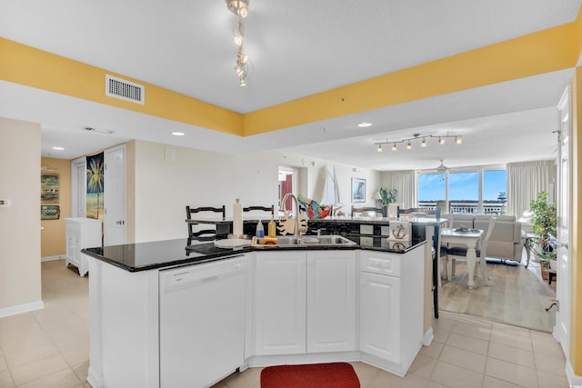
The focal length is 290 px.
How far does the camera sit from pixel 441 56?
2129mm

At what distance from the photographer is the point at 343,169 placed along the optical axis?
26.5ft

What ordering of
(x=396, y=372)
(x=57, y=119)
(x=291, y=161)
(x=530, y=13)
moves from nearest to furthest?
(x=530, y=13), (x=396, y=372), (x=57, y=119), (x=291, y=161)

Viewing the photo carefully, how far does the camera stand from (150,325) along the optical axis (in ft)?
5.06

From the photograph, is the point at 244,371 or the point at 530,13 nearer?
the point at 530,13

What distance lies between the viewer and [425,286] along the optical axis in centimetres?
252

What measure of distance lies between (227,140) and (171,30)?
200 cm

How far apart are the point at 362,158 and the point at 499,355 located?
5.41 metres

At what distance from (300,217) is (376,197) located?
7.74 metres

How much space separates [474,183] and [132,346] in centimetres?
1016

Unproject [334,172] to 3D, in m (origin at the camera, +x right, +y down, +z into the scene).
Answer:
(1.09, -0.55, 7.46)

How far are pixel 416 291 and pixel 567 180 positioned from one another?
51.1 inches

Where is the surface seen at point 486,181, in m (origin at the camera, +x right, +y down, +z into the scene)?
(5.97, -0.39, 8.98)

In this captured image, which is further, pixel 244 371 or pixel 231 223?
pixel 231 223

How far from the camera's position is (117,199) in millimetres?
4430

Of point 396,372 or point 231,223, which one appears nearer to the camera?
point 396,372

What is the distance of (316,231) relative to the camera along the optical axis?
2977 millimetres

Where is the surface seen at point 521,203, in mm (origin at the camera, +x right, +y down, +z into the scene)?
(6358, 251, 8133)

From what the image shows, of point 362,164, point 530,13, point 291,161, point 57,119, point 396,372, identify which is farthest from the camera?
point 362,164

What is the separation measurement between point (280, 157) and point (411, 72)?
12.9 feet

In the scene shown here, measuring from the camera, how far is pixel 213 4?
1.56m

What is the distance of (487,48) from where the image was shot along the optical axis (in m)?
1.98

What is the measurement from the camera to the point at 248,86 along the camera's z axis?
269 cm
